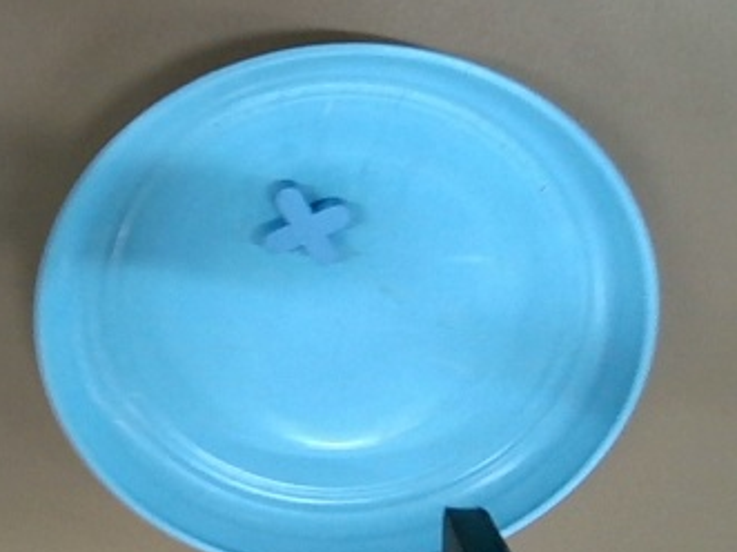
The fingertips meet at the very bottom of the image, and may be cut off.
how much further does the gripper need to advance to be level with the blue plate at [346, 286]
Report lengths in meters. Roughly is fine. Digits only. 0.13
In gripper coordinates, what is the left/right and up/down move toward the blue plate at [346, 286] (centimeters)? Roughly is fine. right: 5 / up: 2
